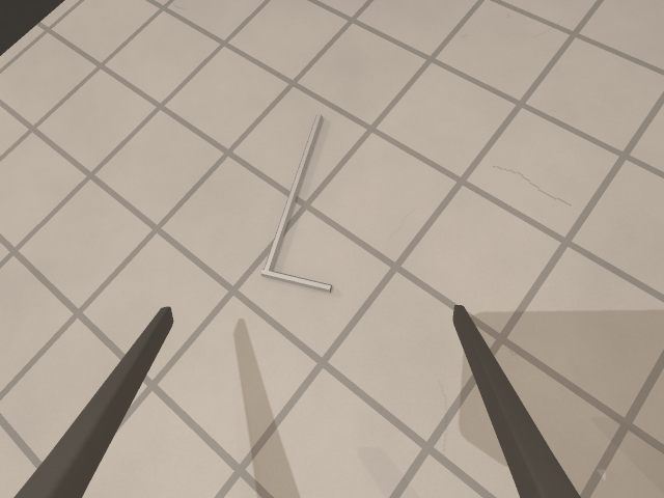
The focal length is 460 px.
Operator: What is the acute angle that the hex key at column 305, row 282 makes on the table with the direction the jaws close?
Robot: 74 degrees
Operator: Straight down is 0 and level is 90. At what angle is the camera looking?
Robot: 22 degrees
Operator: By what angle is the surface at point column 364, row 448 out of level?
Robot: 0 degrees
